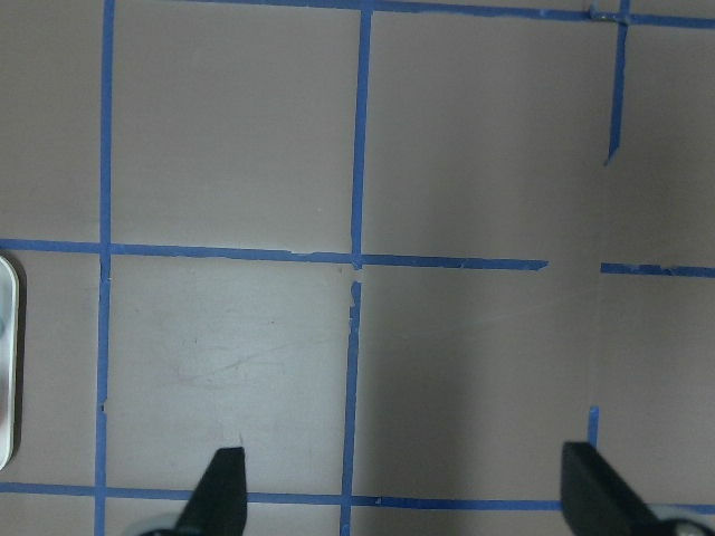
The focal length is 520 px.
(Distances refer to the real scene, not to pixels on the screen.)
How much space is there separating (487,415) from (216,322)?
0.280m

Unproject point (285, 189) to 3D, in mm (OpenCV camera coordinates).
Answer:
(-72, -77, 495)

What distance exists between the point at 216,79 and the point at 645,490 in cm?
58.1

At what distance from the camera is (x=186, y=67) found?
0.487 m

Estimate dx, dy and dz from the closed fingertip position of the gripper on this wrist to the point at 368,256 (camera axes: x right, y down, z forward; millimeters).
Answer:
(-5, -71, 339)

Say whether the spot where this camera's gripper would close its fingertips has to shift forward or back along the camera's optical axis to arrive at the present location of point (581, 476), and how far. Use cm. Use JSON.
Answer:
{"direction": "back", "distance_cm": 2.9}

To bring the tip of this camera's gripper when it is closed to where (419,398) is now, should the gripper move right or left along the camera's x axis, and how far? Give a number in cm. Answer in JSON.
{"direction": "right", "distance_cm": 4.5}

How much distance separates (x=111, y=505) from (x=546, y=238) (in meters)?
0.500

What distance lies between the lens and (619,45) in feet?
1.617

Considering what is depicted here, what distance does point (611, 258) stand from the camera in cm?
50.3

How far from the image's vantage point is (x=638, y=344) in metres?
0.508

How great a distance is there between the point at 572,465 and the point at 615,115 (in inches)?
17.78

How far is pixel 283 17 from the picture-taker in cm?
48.5

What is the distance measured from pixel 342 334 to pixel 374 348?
3.5 cm

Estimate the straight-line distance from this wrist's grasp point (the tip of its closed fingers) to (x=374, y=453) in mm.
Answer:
371

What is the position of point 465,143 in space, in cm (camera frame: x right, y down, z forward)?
(10.0, -12.1, 49.5)

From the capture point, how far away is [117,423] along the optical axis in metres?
0.504

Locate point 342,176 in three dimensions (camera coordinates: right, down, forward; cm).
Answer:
(-1.7, -8.9, 49.5)

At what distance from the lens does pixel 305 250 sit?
1.635 feet

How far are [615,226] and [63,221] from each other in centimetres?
53.0

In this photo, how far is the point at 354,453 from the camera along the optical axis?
1.672ft

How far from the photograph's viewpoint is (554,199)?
499 mm
